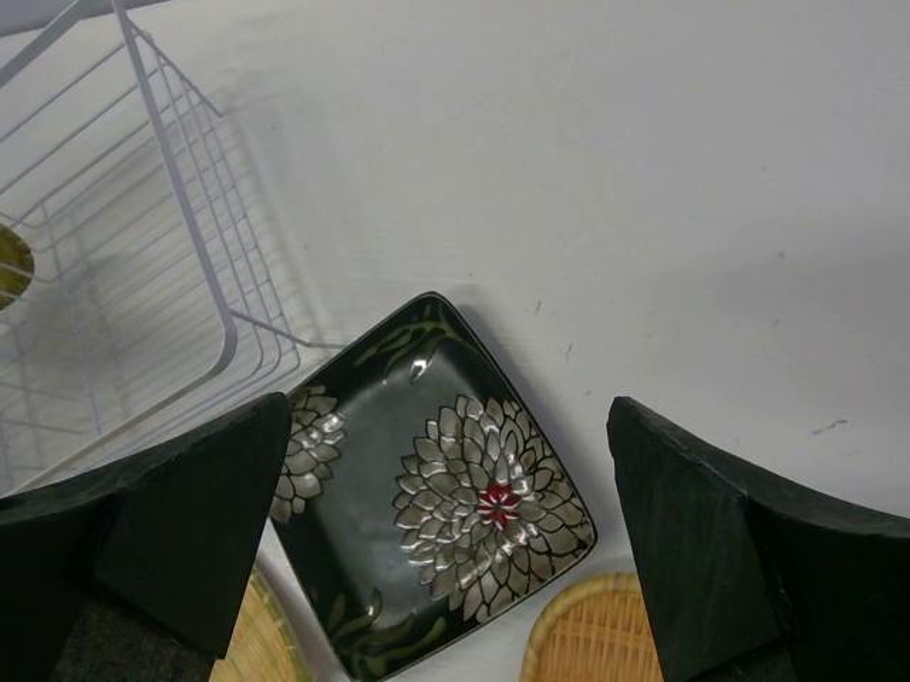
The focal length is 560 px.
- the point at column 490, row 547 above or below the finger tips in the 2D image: Below.
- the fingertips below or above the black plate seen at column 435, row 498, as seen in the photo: Above.
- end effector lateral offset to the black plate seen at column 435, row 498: Left 15 millimeters.
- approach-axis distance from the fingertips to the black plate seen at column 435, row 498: 71 millimeters.
